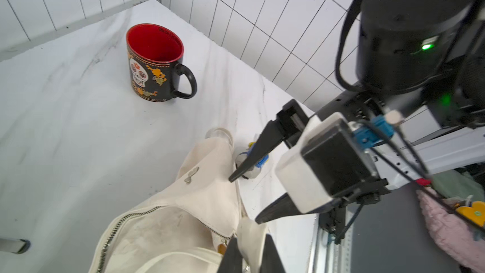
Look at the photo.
### Give your best guess for how wide the mug @ [155, 47] is. Use inches. Reply in plain English.
The mug @ [155, 47]: about 3.8 inches.

